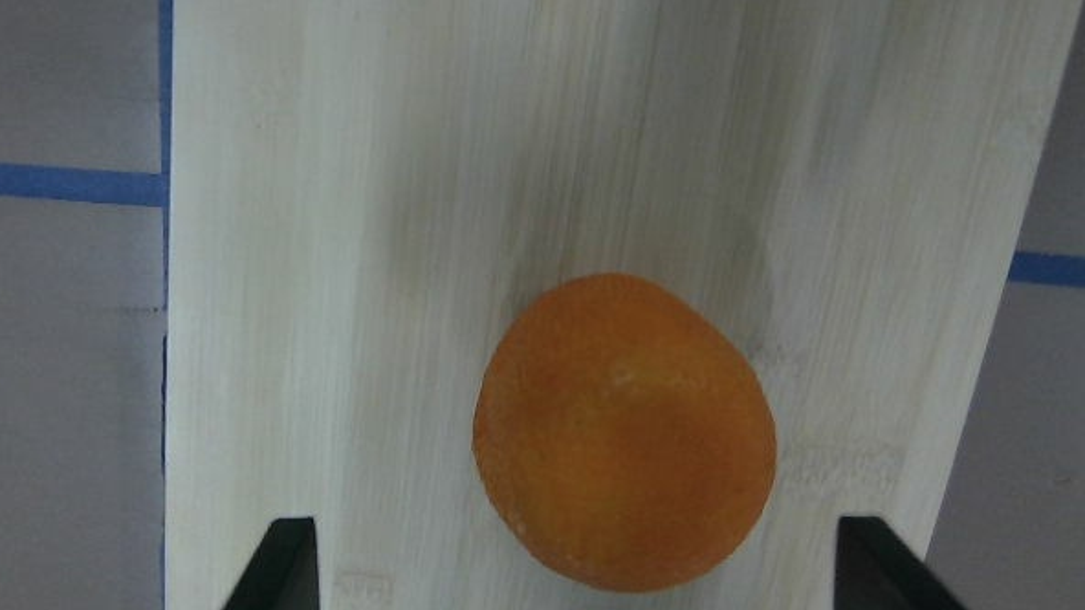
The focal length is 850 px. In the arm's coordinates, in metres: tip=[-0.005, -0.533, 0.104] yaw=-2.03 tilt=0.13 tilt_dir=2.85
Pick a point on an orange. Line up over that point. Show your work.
Orange: pixel (622, 431)
Spot straight below the gripper: (558, 468)
Error right in the image ≈ 0.014 m
Error up in the image ≈ 0.009 m
Image right, in the arm's axes = (cos(yaw), sin(yaw)) = (cos(-2.03), sin(-2.03)) = (-0.443, -0.896)
Image up, in the arm's axes = (-sin(yaw), cos(yaw)) = (0.896, -0.443)
Move = error right · image right + error up · image up = 0.014 · (-0.443, -0.896) + 0.009 · (0.896, -0.443) = (0.002, -0.017) m
New position = tip + move = (-0.005, -0.533) + (0.002, -0.017) = (-0.003, -0.550) m
Length of the move = √(0.002² + (-0.017)²) = 0.017 m
Lined up already (within 0.02 m)? 0.017 < 0.02, so yes
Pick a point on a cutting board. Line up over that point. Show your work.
Cutting board: pixel (371, 158)
Spot straight below the gripper: (558, 468)
Error right in the image ≈ -0.046 m
Error up in the image ≈ 0.060 m
Image right, in the arm's axes = (cos(yaw), sin(yaw)) = (cos(-2.03), sin(-2.03)) = (-0.443, -0.896)
Image up, in the arm's axes = (-sin(yaw), cos(yaw)) = (0.896, -0.443)
Move = error right · image right + error up · image up = -0.046 · (-0.443, -0.896) + 0.060 · (0.896, -0.443) = (0.074, 0.015) m
New position = tip + move = (-0.005, -0.533) + (0.074, 0.015) = (0.069, -0.518) m
Length of the move = √(0.074² + 0.015²) = 0.076 m
Lined up already (within 0.02 m)? 0.076 ≥ 0.02, so no
